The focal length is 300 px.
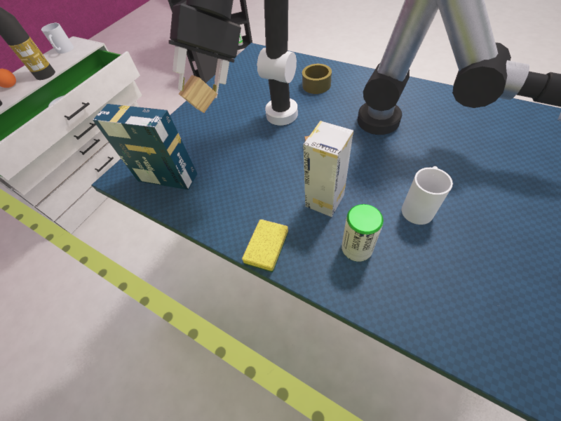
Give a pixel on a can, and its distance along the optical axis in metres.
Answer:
[361,231], 0.533 metres

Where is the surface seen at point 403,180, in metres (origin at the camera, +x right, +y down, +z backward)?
(0.305, -0.074, -0.740)

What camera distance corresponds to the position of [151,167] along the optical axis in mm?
740

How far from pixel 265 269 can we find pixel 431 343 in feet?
1.100

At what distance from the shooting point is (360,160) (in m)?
0.790

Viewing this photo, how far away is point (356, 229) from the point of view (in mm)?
536

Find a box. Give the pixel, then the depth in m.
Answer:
[147, 144], 0.668 m

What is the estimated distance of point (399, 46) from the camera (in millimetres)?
656

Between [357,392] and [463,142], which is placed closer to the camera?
[463,142]

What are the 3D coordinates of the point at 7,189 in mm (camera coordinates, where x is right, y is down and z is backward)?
(-1251, -98, -1367)

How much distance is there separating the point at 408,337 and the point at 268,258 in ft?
0.983

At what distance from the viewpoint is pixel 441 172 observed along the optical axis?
1.997 ft

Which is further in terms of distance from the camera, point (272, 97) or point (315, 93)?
point (315, 93)

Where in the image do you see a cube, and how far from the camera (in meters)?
[198, 93], 0.525 meters

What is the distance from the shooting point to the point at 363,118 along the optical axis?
831 millimetres

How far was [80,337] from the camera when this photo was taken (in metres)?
1.369

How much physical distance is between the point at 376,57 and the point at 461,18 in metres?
2.159

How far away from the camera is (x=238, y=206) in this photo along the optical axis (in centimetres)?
73.9

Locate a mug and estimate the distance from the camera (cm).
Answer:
(423, 201), 60.2 cm

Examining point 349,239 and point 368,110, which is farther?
point 368,110

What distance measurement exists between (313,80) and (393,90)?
29.4 cm
